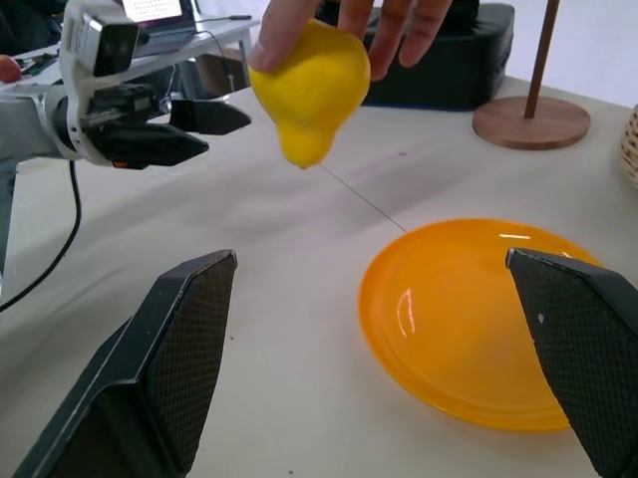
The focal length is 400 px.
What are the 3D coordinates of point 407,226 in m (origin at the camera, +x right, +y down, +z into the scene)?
(0.098, -0.012, 0.413)

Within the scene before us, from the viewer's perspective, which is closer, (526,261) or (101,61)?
(526,261)

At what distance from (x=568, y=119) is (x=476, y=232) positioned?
0.31 m

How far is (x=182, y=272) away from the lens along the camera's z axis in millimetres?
78

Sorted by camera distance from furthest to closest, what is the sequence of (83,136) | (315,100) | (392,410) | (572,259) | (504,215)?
(504,215) > (83,136) > (392,410) > (315,100) > (572,259)

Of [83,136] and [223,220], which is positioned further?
[223,220]

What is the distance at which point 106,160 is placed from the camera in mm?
343

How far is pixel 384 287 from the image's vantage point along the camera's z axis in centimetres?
33.9

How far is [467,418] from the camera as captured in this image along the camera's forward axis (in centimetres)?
23.2

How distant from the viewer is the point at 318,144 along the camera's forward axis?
0.24 meters

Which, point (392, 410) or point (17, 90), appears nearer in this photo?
point (392, 410)

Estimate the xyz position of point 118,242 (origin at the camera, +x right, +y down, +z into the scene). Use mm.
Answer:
(-223, 5, 446)

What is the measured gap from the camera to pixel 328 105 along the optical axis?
0.713ft

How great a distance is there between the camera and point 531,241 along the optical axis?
34.3cm

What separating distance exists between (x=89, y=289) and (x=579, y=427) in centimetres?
42.2

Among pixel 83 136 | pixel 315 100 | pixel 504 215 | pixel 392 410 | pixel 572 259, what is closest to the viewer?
pixel 572 259

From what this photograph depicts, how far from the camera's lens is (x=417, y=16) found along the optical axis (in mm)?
234

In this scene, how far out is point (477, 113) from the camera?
22.88 inches

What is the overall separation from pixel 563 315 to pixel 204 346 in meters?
0.07

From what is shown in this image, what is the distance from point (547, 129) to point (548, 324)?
0.53 metres

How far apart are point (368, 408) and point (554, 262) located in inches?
8.27

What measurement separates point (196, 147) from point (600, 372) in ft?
1.04

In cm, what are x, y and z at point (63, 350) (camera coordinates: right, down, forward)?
(-21.8, 9.7, 33.8)
